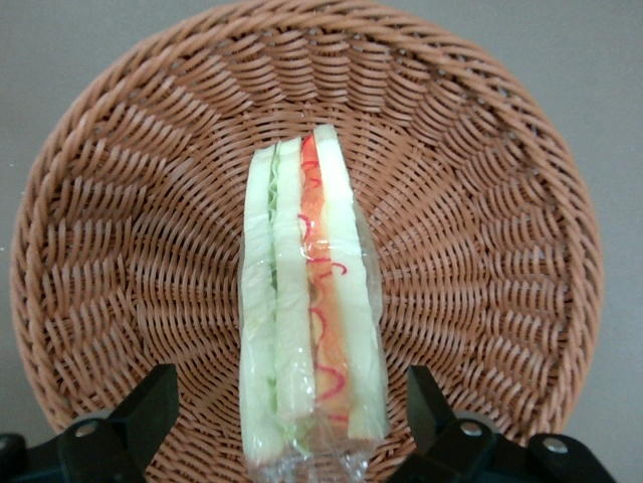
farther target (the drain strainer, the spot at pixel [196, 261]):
no drain strainer in this image
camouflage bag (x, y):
no camouflage bag in view
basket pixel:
[482, 253]
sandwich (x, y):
[309, 303]
